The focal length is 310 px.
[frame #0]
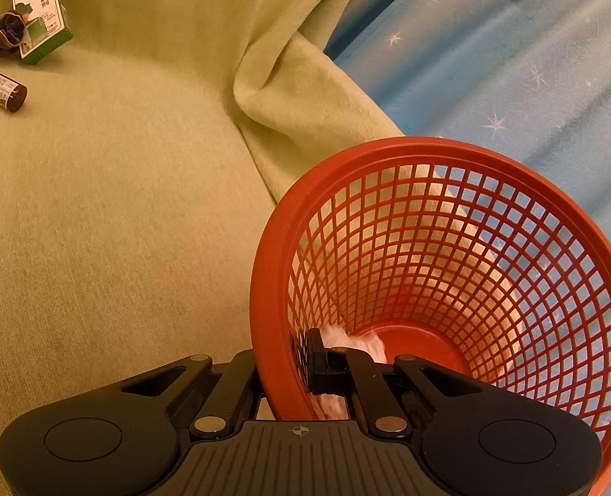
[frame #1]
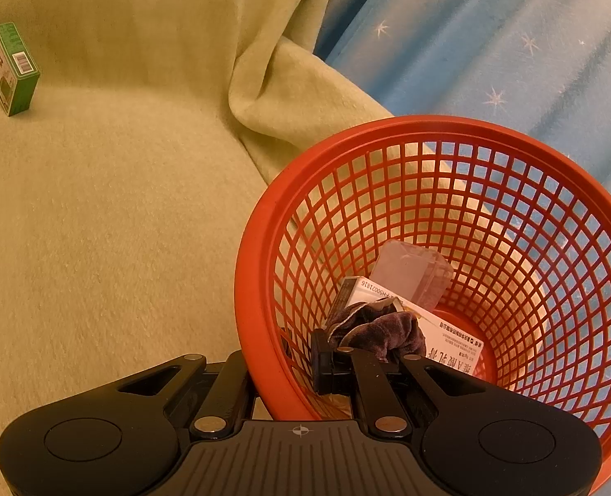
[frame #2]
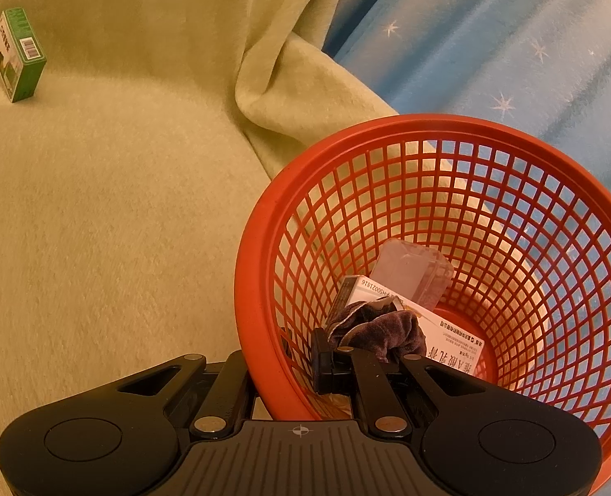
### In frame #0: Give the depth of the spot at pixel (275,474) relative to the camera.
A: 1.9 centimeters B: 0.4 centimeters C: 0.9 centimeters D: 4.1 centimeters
D

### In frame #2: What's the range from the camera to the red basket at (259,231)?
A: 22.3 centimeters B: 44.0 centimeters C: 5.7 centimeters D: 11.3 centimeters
D

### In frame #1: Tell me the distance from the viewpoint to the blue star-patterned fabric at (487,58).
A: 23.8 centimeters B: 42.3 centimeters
B

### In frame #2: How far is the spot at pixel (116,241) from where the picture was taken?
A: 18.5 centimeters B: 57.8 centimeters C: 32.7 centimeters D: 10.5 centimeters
A

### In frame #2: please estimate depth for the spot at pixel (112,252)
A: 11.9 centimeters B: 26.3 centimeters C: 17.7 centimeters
C

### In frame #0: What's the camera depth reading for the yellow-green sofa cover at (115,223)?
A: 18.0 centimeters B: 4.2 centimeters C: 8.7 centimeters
A

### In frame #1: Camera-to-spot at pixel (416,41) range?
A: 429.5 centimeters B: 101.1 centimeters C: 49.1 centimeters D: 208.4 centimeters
C

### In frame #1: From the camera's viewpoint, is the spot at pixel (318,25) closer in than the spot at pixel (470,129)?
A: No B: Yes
A

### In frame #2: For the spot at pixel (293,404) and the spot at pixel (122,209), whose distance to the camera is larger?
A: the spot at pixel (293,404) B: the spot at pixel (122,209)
B

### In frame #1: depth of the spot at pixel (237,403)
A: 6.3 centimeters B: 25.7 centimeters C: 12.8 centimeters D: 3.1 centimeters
A

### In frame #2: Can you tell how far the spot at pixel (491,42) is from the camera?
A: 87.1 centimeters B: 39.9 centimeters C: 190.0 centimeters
B

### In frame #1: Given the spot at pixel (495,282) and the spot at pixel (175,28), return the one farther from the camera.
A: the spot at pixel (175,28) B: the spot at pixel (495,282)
A

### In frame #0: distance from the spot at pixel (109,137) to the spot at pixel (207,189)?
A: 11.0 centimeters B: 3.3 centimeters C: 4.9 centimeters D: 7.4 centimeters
A

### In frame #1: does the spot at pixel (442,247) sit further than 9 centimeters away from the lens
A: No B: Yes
B

